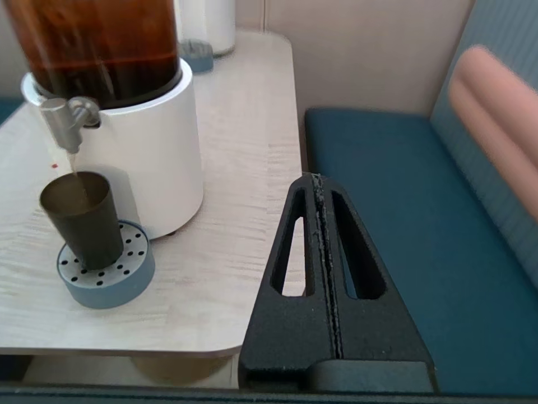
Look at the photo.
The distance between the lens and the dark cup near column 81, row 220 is 41.1 cm.
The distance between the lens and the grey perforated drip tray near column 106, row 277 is 46.9 cm.
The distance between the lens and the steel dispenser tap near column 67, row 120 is 37.1 cm.
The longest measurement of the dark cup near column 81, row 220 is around 12.7 cm.
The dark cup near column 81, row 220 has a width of 7.0 cm.
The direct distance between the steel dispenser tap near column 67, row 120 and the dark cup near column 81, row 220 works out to 11.4 cm.
